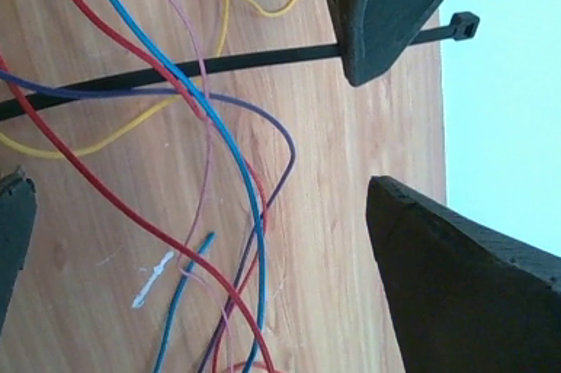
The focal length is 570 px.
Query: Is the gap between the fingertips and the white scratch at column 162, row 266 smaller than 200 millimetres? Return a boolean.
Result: true
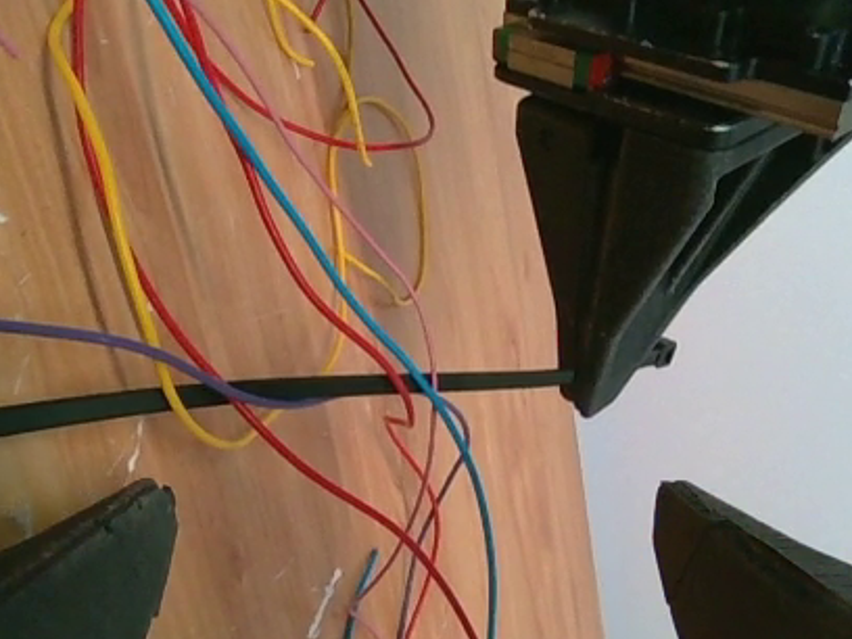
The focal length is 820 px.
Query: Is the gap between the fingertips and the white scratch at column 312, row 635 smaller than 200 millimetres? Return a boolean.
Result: true
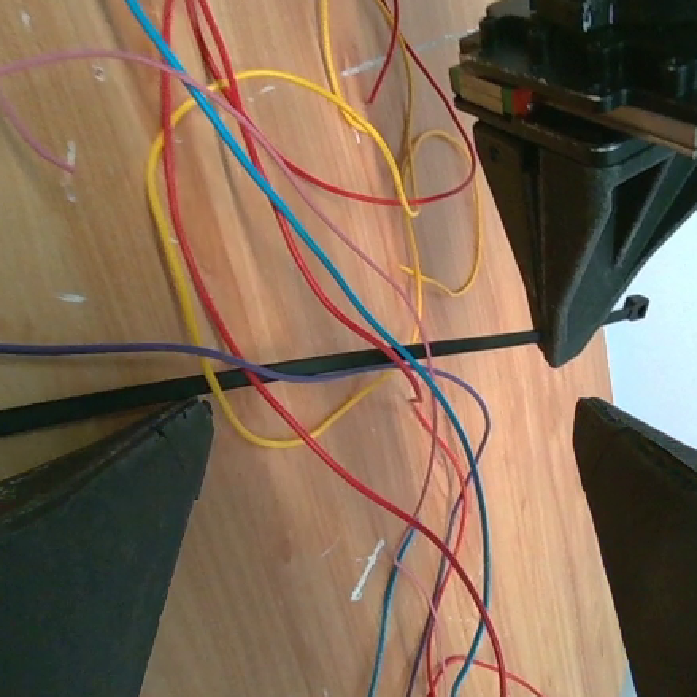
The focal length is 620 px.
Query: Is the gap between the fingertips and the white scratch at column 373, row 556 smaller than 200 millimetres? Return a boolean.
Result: true
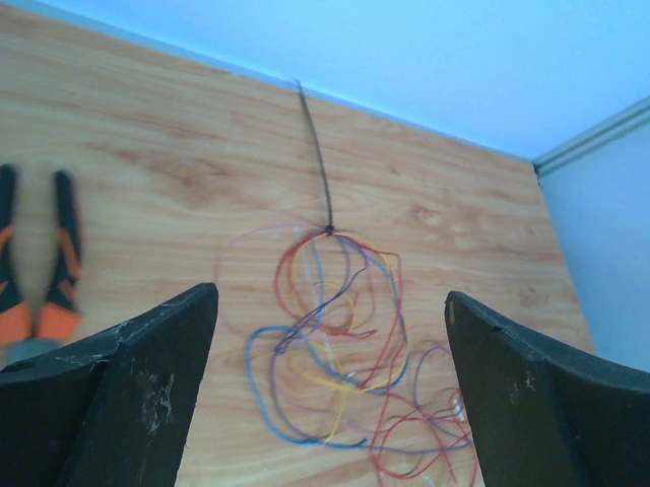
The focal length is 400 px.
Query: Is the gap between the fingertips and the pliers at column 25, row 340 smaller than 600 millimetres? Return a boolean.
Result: true
